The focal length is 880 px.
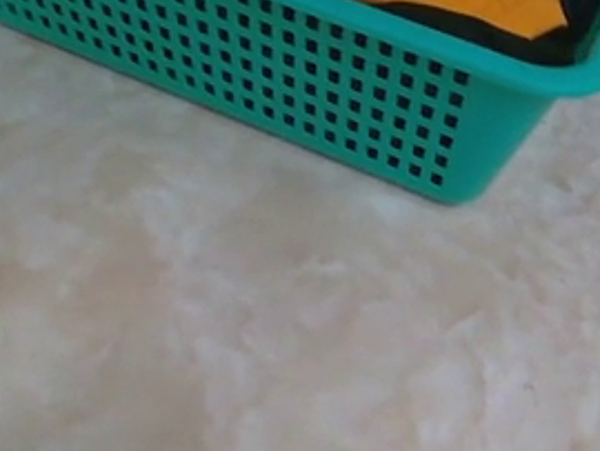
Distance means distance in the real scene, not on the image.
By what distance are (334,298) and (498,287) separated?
7.2 cm

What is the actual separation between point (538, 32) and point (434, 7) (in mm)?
63

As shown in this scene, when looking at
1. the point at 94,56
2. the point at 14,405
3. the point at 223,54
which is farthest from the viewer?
the point at 94,56

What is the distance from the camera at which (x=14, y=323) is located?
33.9 cm

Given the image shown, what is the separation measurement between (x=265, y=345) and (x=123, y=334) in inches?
2.14

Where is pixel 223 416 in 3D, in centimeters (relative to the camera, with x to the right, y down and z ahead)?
(-2.7, 6.8, 32.1)

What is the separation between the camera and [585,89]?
11.90 inches

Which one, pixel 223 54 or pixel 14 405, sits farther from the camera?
pixel 223 54

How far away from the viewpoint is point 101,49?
0.434m

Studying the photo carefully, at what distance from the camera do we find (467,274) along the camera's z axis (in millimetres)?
379

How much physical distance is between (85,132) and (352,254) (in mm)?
140

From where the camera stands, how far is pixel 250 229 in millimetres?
384

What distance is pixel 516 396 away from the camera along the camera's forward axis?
338mm

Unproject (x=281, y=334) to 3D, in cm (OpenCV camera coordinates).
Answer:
(-0.7, 4.2, 34.7)

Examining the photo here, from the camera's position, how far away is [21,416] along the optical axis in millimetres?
312

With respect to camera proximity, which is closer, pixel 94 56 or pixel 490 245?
pixel 490 245

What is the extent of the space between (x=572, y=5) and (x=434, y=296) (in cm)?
14.8

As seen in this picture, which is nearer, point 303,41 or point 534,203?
point 303,41

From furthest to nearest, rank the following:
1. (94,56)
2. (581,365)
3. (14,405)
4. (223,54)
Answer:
(94,56) → (223,54) → (581,365) → (14,405)

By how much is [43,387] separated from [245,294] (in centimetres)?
8.5

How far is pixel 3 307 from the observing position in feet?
1.125

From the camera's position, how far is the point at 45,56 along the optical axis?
0.451 meters

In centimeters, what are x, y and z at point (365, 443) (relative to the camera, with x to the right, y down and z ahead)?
(2.4, 7.8, 31.8)
